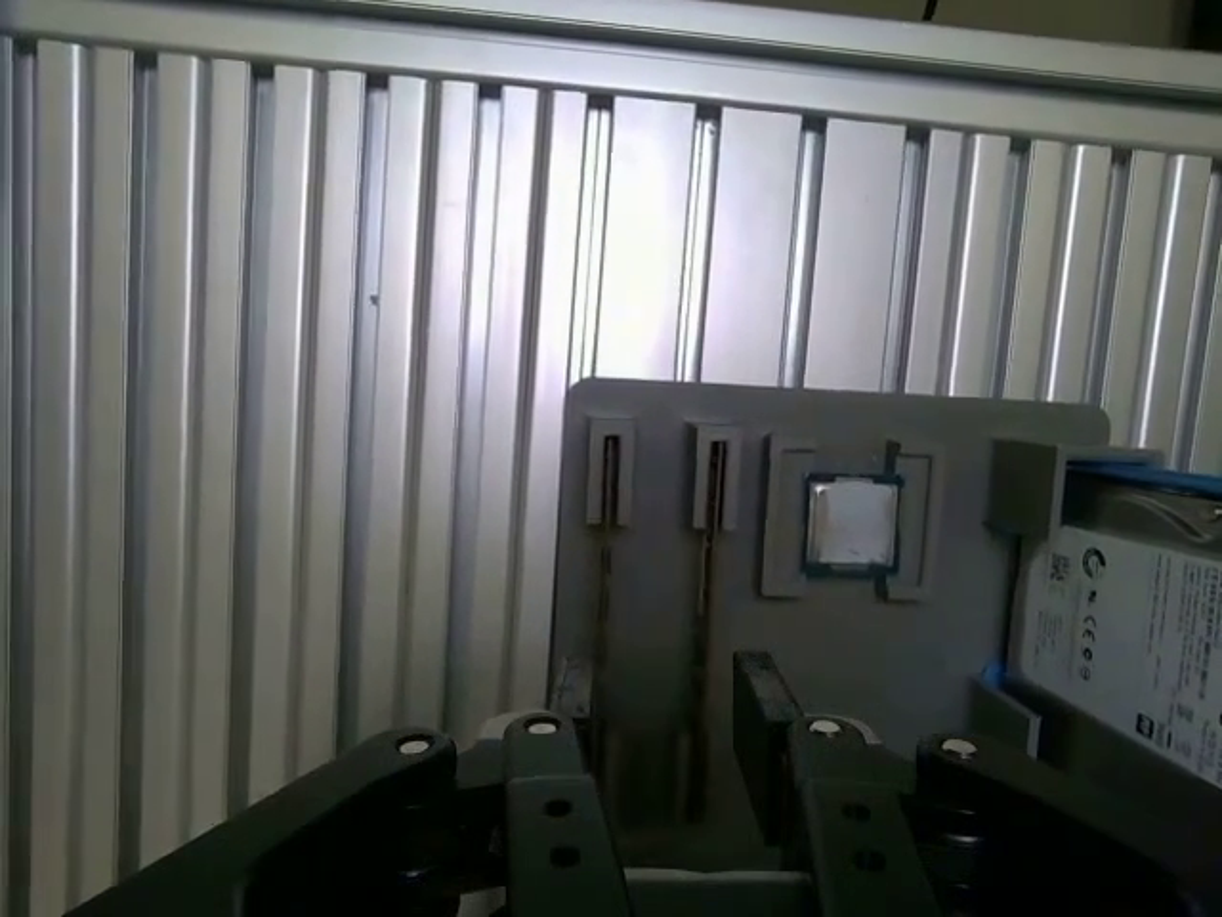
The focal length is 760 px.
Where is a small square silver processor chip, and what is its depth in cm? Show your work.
Pixel: (850, 511)
Edges: (806, 524), (896, 524)
Span in pixels = 896 - 806 = 90 px
Actual span ≈ 3.3 cm
Depth = focal length · actual span / span in pixels = 760 · 3.3 / 90 = 27.9 cm
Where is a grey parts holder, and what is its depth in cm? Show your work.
Pixel: (684, 478)
Edges: (555, 619), (1003, 642)
Span in pixels = √((1003 - 555)² + (642 - 619)²) = 449 px
Actual span ≈ 17.1 cm
Depth = focal length · actual span / span in pixels = 760 · 17.1 / 449 = 28.9 cm
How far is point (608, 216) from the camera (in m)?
0.274
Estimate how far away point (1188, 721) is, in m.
0.203
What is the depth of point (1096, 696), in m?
0.237
